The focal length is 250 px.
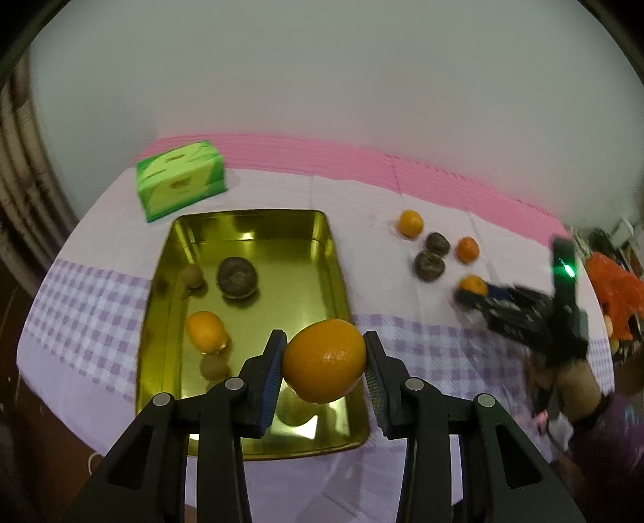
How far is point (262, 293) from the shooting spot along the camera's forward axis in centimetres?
25.4

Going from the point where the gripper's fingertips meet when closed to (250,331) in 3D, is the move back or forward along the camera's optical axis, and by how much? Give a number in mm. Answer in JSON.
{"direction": "forward", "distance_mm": 96}

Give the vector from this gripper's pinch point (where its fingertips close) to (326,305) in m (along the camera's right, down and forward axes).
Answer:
(0.004, 0.000, 0.124)

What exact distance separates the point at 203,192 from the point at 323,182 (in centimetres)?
19.2

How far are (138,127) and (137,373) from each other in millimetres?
631

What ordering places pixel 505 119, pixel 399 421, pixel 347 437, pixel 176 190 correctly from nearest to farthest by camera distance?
1. pixel 399 421
2. pixel 347 437
3. pixel 176 190
4. pixel 505 119

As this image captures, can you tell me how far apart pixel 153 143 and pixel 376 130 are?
1.751 feet

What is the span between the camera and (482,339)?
9.94 inches

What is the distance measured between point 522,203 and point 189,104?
0.881 meters

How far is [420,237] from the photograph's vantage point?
0.342 meters

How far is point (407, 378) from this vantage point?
0.080 metres

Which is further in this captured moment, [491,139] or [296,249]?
[491,139]

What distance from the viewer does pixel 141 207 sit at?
0.307 meters

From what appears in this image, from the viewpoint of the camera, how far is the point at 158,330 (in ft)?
0.620

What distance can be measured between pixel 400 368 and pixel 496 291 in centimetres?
25.6

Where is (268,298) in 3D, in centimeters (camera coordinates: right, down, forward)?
(-5.6, 2.8, 25.1)

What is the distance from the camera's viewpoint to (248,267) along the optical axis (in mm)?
236

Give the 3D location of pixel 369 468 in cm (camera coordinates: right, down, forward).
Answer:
(4.0, 16.8, 16.0)

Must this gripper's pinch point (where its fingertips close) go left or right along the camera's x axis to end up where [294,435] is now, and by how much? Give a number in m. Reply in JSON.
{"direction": "left", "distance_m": 0.023}

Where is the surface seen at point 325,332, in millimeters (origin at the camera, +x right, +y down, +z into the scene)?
(1, 25, 101)

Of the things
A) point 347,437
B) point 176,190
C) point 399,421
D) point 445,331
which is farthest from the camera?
point 176,190

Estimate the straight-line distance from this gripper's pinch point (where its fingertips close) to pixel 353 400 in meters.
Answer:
0.086

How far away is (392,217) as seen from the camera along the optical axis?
1.178 feet

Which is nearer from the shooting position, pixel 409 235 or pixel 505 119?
pixel 409 235

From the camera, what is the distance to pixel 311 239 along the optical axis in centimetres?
30.3

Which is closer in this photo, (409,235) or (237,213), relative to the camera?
(237,213)

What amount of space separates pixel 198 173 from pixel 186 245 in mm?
107
